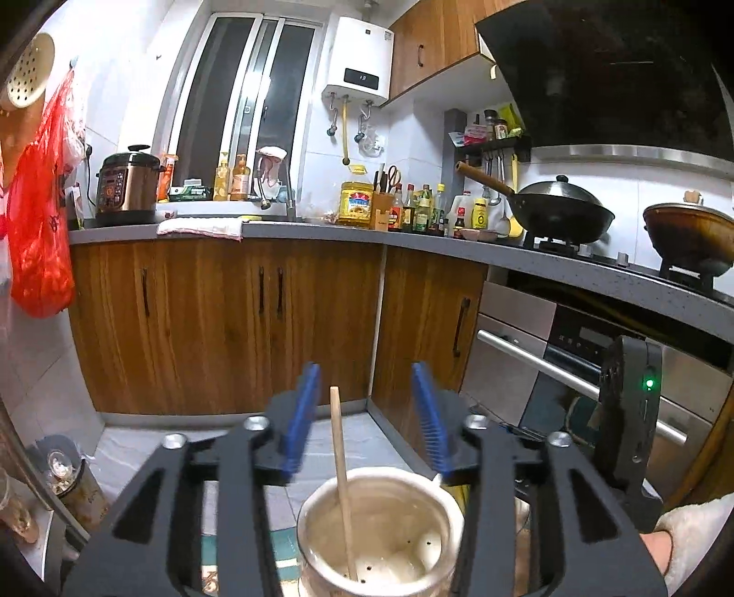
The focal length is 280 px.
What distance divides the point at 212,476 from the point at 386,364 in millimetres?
989

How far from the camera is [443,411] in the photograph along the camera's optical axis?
0.093 m

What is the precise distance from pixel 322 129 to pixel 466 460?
158.9cm

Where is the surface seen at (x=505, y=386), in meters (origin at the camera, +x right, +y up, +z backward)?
(0.306, -0.183, -0.540)

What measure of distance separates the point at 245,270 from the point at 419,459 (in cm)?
83.9

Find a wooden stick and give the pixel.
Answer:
(342, 478)

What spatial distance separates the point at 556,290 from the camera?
0.451 metres

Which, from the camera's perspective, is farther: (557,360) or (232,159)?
(232,159)

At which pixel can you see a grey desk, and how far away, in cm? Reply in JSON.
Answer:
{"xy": [321, 230], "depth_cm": 88.0}

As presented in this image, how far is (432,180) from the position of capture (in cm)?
135.0

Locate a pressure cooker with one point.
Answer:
[126, 188]

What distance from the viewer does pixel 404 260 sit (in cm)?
90.1

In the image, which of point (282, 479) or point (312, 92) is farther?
point (312, 92)

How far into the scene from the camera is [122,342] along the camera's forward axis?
2.276 ft

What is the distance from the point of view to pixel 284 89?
50.61 inches

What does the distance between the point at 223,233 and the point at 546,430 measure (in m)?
0.956

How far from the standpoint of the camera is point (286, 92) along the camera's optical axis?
51.07 inches

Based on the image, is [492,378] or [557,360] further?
[492,378]

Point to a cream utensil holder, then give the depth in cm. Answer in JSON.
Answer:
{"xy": [441, 515], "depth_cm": 11.9}

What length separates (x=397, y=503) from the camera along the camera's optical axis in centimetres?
14.0

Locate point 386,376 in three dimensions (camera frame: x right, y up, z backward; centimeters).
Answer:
(8.3, -28.0, -104.0)
